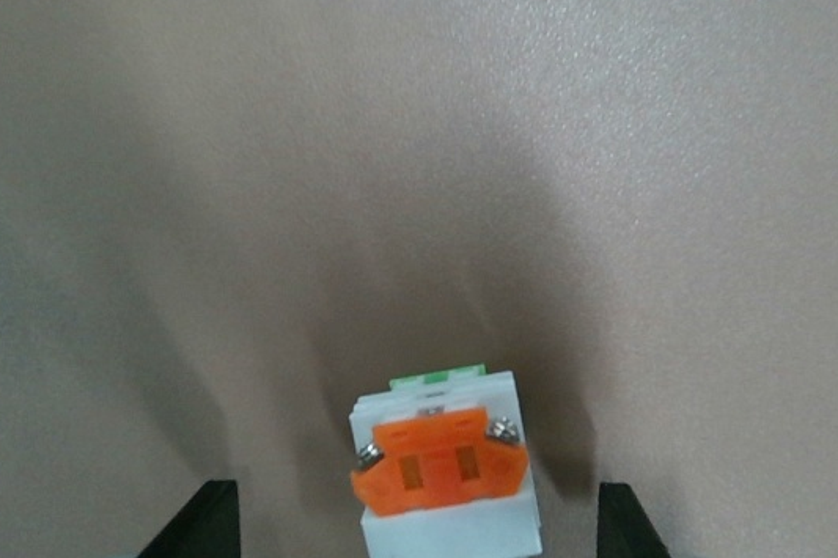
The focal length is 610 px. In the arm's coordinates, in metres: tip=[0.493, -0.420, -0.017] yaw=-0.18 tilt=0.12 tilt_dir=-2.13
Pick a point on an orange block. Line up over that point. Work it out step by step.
Orange block: at (442, 462)
Going straight down, the gripper lands at: (421, 496)
Offset right in the picture ≈ 0.009 m
Offset up in the picture ≈ 0.029 m
Picture right, in the arm's axes = (cos(yaw), sin(yaw)) = (cos(-0.18), sin(-0.18)) = (0.984, -0.179)
Picture up, in the arm's axes = (-sin(yaw), cos(yaw)) = (0.179, 0.984)
Move = offset right * picture right + offset up * picture up = 0.009 * (0.984, -0.179) + 0.029 * (0.179, 0.984) = (0.014, 0.027) m
Target = tip + move = (0.493, -0.420) + (0.014, 0.027) = (0.507, -0.393) m
Distance to move = sqrt(0.014^2 + 0.027^2) = 0.030 m
Lined up already (within 0.02 m)? 0.030 >= 0.02, so no
